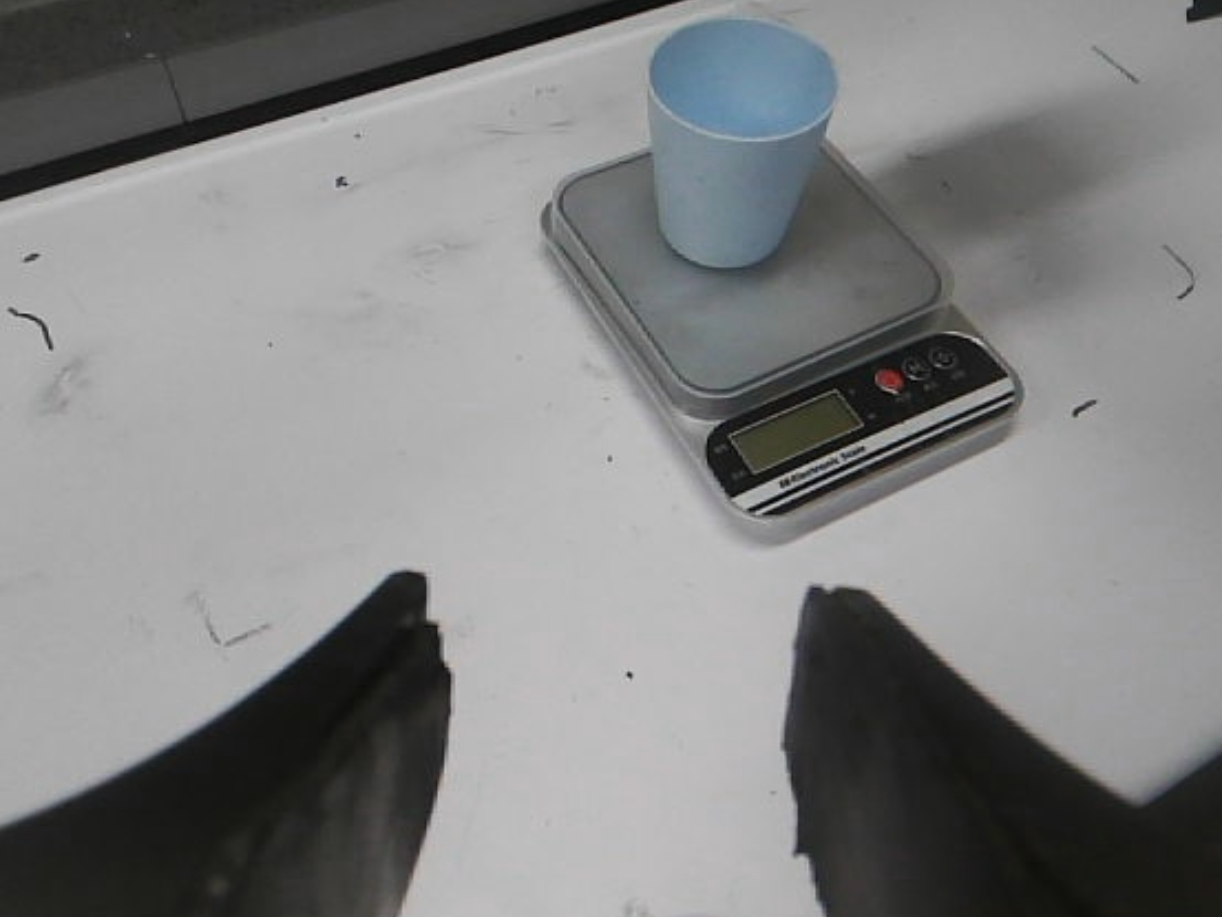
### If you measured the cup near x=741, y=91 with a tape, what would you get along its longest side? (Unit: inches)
4.0

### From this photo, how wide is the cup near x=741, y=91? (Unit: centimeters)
6.5

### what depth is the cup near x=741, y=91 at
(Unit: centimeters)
45.8

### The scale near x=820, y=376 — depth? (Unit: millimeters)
461

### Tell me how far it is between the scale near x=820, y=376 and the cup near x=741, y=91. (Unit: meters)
0.125

